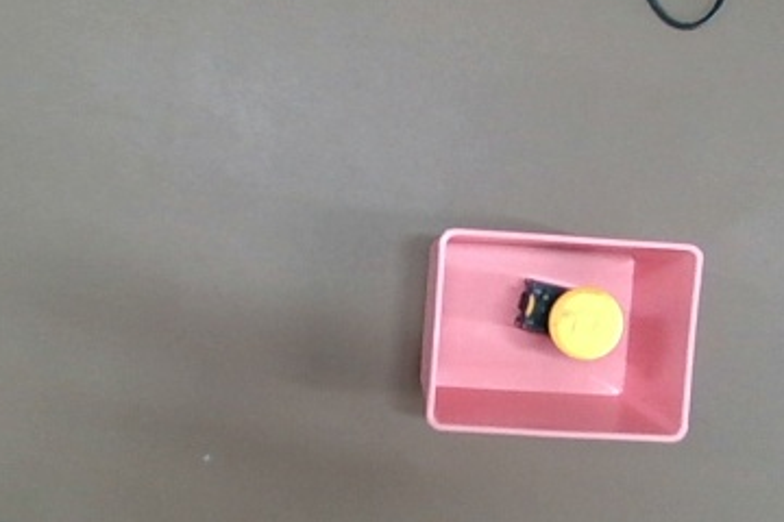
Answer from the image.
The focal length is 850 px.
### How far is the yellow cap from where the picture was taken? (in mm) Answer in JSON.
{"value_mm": 438}

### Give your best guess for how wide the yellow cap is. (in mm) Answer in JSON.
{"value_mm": 39}

